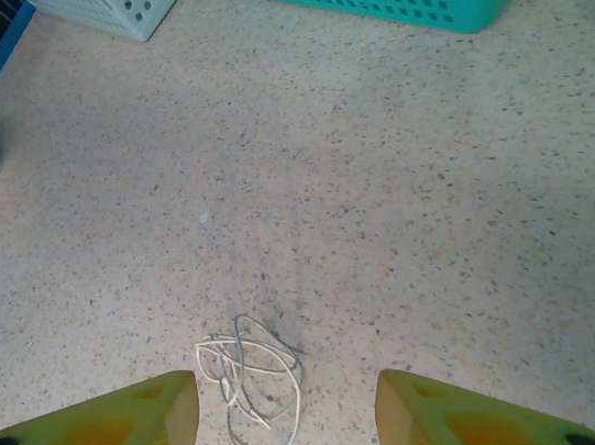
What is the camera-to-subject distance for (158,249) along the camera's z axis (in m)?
0.323

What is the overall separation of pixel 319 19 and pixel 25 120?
0.369 meters

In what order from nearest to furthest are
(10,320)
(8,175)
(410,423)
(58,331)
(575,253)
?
(410,423)
(575,253)
(58,331)
(10,320)
(8,175)

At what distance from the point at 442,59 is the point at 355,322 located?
0.177 m

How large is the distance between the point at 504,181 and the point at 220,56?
0.859 ft

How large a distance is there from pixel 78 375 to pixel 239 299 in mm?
143

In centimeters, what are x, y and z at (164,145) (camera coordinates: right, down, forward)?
(-11.5, -6.6, 36.7)

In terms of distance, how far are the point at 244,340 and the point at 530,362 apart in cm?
15.3

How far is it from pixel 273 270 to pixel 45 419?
209 millimetres

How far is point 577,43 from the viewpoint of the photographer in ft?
0.819

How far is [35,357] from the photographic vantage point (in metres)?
0.335

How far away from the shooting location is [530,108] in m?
0.247

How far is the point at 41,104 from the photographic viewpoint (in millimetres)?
488

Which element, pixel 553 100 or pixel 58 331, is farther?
pixel 58 331

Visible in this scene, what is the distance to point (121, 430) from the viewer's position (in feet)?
0.225

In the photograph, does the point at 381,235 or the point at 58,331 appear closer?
the point at 381,235

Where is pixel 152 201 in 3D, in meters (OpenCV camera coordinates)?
(-0.119, -0.017, 0.347)

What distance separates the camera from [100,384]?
29.7 centimetres

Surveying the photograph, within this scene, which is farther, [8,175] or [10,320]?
[8,175]

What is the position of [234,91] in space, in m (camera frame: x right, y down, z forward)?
(-0.052, -0.108, 0.355)

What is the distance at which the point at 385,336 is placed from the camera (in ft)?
0.758

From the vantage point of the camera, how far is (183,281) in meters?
0.301

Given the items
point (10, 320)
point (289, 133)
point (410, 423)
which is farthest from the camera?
point (10, 320)
